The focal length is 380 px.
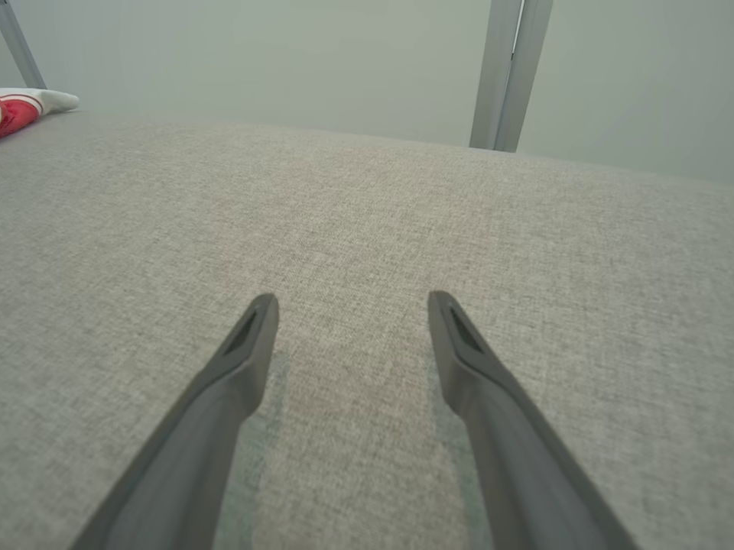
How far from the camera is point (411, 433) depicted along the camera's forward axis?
0.317ft

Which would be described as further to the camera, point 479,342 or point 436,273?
point 436,273

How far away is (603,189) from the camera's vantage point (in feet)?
0.679

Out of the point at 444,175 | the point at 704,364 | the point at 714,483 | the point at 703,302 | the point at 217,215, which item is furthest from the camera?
the point at 444,175

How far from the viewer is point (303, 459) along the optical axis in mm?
91

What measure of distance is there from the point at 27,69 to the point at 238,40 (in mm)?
597

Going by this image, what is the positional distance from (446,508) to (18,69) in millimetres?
1187

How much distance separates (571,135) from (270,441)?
1.944 ft

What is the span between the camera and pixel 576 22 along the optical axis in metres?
0.465

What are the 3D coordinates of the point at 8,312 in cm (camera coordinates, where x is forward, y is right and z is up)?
(13.1, -13.7, -1.5)

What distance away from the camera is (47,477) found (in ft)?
0.286

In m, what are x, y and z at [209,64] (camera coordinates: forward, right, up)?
(0.643, -0.278, 0.373)

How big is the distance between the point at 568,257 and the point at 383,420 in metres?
0.102

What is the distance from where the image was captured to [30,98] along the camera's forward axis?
0.352 m

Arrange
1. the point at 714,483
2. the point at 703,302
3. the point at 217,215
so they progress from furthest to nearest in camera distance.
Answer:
the point at 217,215 → the point at 703,302 → the point at 714,483

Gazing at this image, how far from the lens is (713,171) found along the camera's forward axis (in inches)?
19.87

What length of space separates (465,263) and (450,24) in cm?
48.4

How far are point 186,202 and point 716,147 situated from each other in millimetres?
621

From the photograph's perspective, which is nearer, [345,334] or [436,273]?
[345,334]

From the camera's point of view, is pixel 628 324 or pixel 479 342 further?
pixel 628 324

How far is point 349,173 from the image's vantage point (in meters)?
0.219

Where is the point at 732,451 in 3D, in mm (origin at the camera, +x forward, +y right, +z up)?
(94, 88, -43)

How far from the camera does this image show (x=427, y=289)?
0.138 metres
